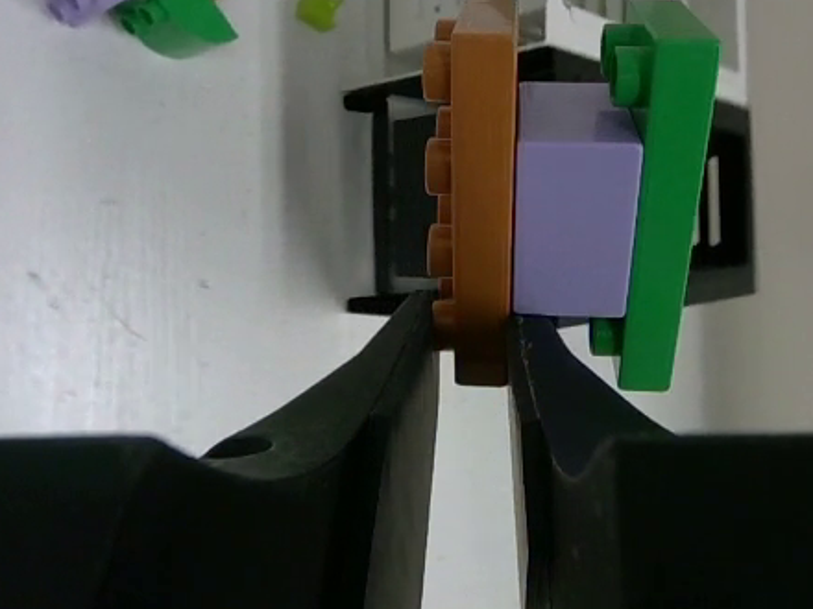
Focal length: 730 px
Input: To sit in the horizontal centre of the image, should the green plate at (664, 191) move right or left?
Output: Left.
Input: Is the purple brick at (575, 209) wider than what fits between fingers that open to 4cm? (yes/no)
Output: No.
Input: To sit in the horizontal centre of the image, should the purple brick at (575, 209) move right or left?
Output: Left.
